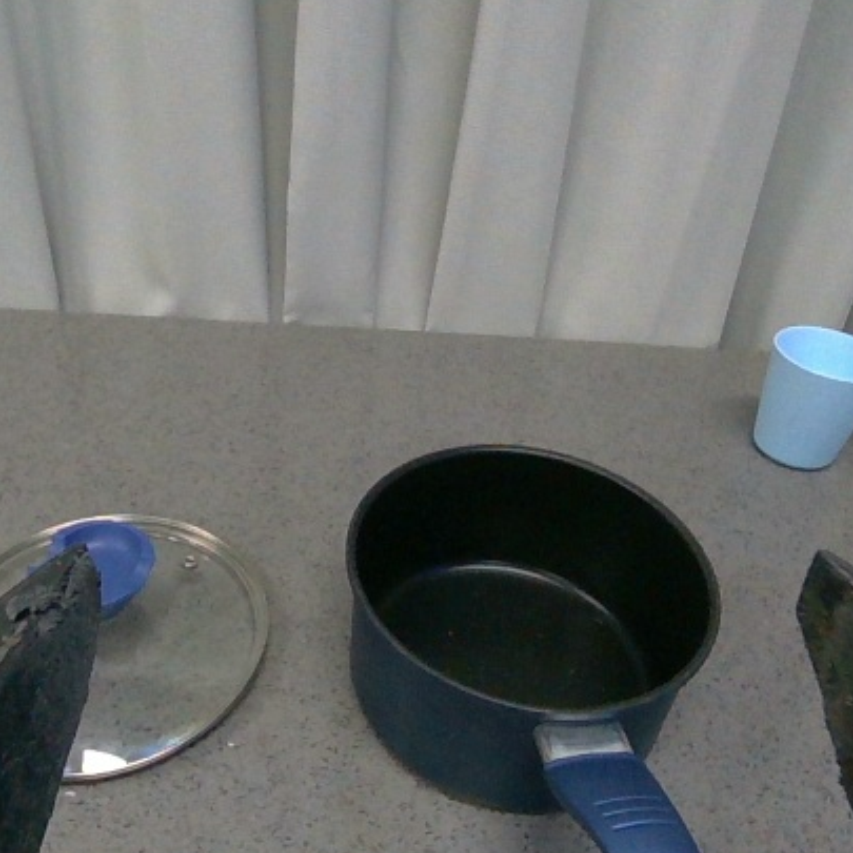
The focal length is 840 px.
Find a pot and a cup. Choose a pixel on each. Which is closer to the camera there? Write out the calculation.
Pot: pixel (538, 603), depth ≈ 46.6 cm
Cup: pixel (826, 375), depth ≈ 55.3 cm
Comparison: 46.6 < 55.3
Answer: pot
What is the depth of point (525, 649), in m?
0.440
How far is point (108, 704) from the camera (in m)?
0.402
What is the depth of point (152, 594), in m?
0.459
